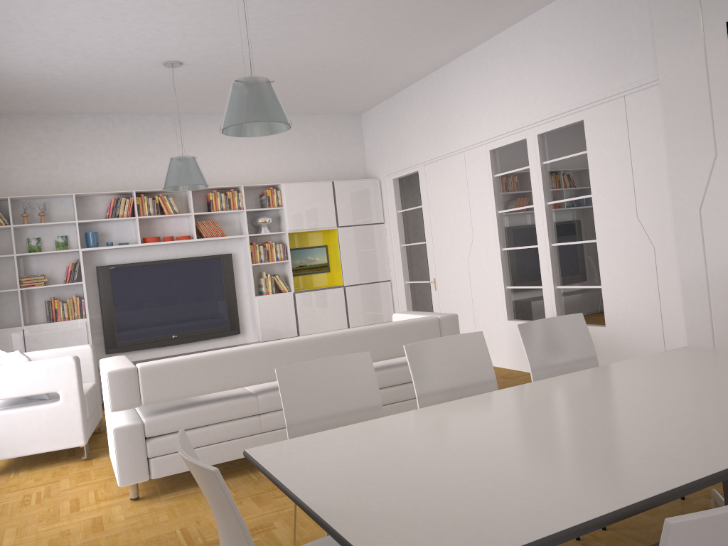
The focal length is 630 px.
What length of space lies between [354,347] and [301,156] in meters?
4.92

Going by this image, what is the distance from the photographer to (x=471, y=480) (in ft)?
5.81

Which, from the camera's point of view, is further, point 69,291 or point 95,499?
point 69,291

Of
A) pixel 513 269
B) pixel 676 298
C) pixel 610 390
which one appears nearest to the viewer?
pixel 610 390

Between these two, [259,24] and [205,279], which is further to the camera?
[205,279]

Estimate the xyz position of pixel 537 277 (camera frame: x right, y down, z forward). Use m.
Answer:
(1.75, 0.18, 6.36)

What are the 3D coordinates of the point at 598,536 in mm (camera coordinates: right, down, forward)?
(1066, 1259, 2869)

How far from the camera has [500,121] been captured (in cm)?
655

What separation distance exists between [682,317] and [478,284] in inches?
103

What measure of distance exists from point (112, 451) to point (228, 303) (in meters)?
4.24

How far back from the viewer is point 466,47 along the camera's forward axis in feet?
22.2

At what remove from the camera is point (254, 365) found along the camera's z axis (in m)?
4.29

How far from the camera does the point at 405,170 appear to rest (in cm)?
837

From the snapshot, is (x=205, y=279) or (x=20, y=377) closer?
(x=20, y=377)

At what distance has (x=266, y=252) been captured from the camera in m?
8.38

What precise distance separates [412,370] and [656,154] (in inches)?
121

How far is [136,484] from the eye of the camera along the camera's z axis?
399 centimetres

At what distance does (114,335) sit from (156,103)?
9.37 feet

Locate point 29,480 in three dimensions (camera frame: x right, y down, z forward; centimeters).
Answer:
(-248, 164, 468)

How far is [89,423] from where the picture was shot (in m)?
5.27

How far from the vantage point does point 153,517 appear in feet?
12.0

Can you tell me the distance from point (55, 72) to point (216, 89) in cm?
174

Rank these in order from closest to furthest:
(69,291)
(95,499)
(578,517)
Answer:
(578,517), (95,499), (69,291)
